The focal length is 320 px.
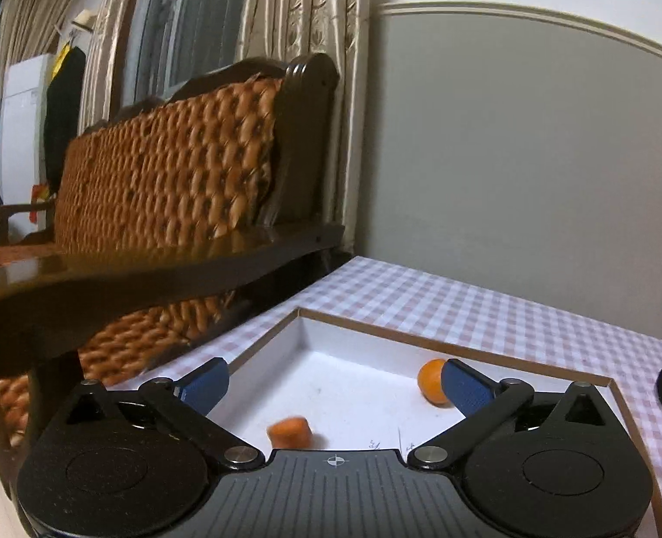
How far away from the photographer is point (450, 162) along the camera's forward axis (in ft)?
1.794

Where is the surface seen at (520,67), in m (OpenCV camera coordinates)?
(0.336, -0.366, 0.423)

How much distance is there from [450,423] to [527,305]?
0.341 meters

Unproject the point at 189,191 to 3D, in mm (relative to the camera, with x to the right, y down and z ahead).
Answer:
(-284, -157, 597)

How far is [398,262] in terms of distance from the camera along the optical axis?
0.654 m

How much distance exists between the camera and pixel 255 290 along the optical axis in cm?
50.4

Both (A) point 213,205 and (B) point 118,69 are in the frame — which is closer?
(A) point 213,205

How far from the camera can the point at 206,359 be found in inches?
11.63

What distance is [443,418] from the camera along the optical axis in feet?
0.774

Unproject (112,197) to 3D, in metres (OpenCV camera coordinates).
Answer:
(-0.665, -0.224, 0.810)

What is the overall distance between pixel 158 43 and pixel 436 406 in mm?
1978

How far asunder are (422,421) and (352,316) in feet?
0.623

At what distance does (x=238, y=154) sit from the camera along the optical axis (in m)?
0.541

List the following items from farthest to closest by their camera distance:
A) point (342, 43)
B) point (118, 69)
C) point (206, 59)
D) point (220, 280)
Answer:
point (118, 69)
point (206, 59)
point (342, 43)
point (220, 280)

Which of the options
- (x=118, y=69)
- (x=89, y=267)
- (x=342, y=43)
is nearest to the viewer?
(x=89, y=267)

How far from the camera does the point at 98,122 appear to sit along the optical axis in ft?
3.639

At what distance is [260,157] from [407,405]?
44.7cm

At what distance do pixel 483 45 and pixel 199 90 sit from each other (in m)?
0.642

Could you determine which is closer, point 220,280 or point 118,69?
point 220,280

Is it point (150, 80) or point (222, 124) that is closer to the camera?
point (222, 124)

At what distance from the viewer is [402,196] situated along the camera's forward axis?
24.22 inches

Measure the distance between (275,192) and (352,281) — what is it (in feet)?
0.645

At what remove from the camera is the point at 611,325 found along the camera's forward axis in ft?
1.321
